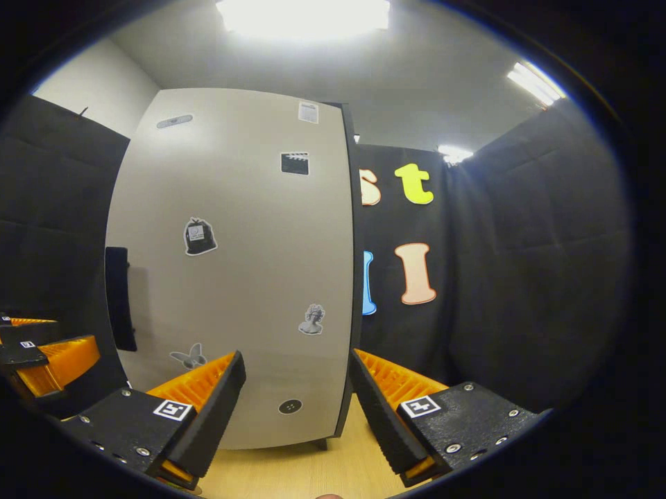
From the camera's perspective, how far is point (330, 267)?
310 millimetres

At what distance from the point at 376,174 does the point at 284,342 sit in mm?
1046

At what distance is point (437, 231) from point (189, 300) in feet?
3.42

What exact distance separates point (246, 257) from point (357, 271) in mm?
164

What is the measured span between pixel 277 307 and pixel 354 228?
17.2cm

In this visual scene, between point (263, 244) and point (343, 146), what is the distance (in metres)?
0.24

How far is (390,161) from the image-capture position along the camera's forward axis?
1.11 metres

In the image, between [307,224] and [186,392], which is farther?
[307,224]

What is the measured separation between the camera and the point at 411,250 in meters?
0.95

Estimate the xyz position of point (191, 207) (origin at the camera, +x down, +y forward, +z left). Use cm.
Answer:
(-5.9, 22.2, 16.7)

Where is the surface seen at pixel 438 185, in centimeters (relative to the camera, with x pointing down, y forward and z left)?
(-39.3, 107.5, -59.0)

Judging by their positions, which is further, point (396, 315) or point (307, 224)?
point (396, 315)

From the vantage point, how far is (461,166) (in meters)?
0.99

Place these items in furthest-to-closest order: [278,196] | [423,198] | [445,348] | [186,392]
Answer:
[423,198] → [445,348] → [278,196] → [186,392]

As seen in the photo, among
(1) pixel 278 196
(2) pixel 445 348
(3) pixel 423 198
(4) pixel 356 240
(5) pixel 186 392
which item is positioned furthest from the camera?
(3) pixel 423 198

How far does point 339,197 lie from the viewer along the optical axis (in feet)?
1.09

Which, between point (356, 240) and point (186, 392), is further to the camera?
point (356, 240)

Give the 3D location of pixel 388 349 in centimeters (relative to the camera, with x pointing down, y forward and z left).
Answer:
(45.8, 80.8, -24.3)

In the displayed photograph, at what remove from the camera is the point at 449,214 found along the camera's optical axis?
102.0cm

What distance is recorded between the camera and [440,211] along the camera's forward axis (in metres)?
1.02

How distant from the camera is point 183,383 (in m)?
0.08

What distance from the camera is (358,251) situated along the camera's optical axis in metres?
0.34

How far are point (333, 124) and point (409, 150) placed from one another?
1004mm
